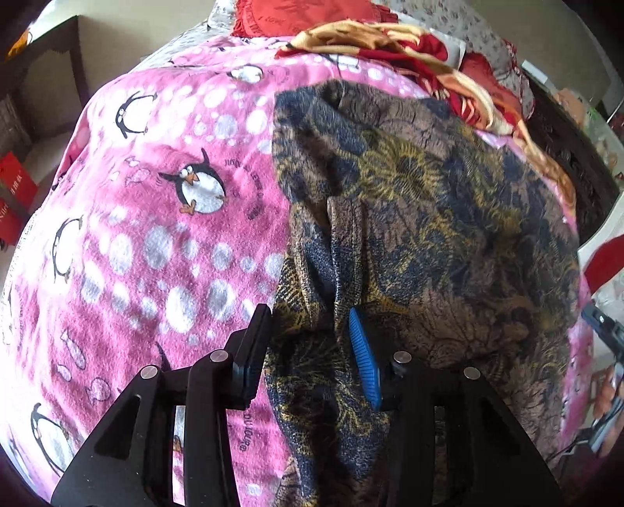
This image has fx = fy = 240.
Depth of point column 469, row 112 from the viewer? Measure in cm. That's 23 cm.
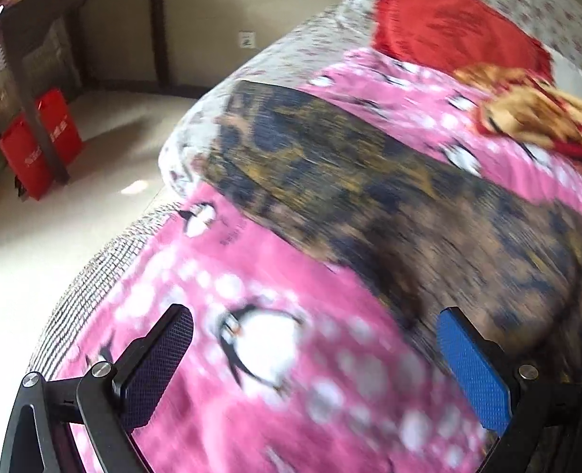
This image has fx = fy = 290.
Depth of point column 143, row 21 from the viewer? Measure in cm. That's 103 cm.
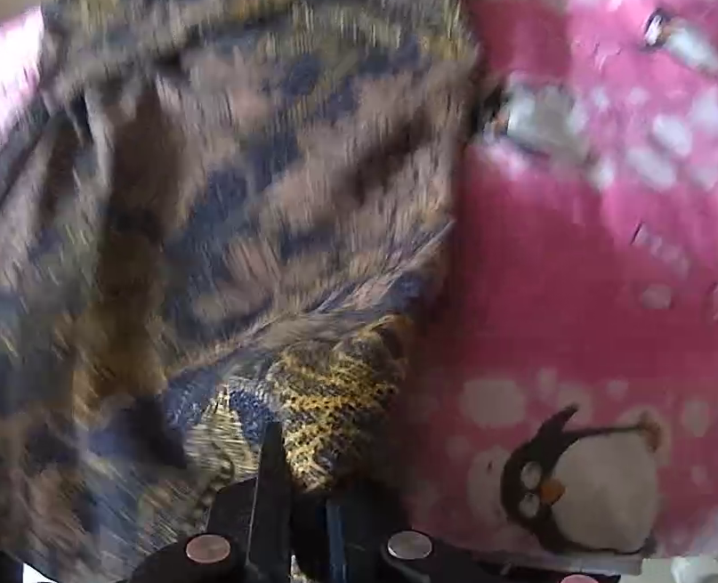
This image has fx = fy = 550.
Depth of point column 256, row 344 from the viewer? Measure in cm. That's 17 cm.
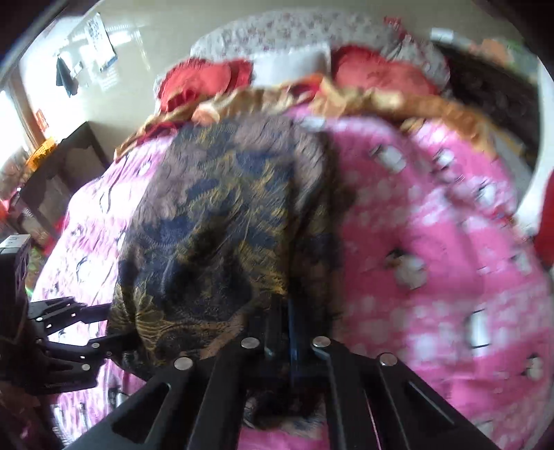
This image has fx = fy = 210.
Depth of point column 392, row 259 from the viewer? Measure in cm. That's 18 cm.
